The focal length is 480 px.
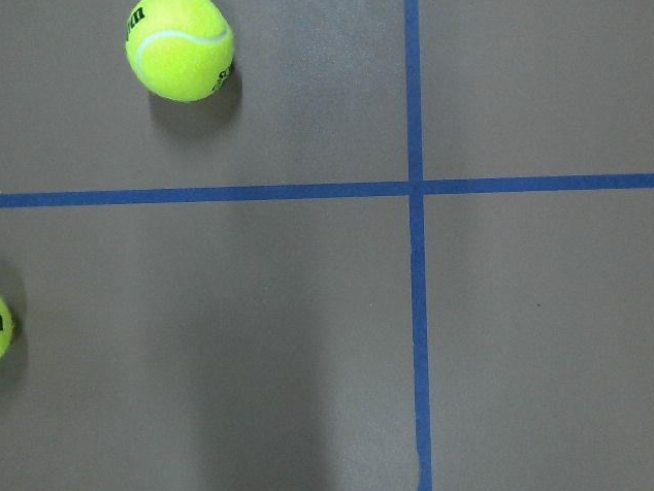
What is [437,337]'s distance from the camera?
33.4 cm

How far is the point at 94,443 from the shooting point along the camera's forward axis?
0.34m

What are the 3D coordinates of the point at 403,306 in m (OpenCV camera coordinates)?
(0.054, 0.043, 0.335)

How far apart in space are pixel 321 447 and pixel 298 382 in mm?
48

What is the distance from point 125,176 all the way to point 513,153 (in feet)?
0.92

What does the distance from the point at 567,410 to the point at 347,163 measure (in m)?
0.23

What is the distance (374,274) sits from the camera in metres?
0.34

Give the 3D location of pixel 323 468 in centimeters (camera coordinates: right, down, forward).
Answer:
(-0.3, 15.7, 33.6)

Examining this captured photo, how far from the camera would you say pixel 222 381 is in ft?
1.12

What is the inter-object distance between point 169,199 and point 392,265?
0.17 metres

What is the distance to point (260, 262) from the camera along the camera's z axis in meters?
0.34

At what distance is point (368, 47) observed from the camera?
13.45 inches

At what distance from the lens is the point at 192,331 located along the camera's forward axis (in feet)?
1.12

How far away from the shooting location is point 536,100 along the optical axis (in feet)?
1.10

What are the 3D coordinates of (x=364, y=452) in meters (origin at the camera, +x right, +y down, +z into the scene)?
(0.026, 0.145, 0.335)

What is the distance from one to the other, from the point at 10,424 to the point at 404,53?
0.39 metres

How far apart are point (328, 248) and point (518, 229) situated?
134mm

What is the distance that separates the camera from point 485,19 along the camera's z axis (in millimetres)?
338
